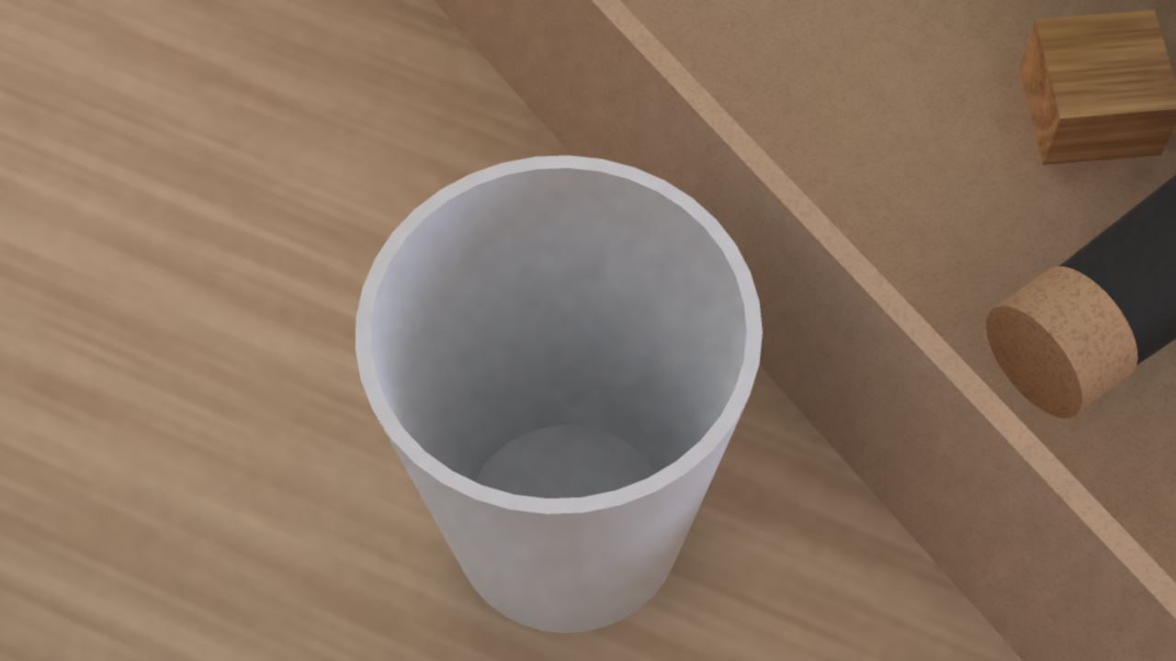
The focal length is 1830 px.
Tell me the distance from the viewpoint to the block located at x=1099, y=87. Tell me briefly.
0.469 m, roughly.

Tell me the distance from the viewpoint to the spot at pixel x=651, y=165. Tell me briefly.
Maybe 0.445 m.

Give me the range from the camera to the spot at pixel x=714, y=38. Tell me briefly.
Approximately 0.503 m.

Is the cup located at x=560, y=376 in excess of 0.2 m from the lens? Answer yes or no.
yes

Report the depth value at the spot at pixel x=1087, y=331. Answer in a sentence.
I'd say 0.400 m.

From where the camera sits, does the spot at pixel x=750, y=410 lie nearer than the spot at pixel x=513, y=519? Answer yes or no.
no

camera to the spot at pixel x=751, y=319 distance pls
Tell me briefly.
About 0.351 m.

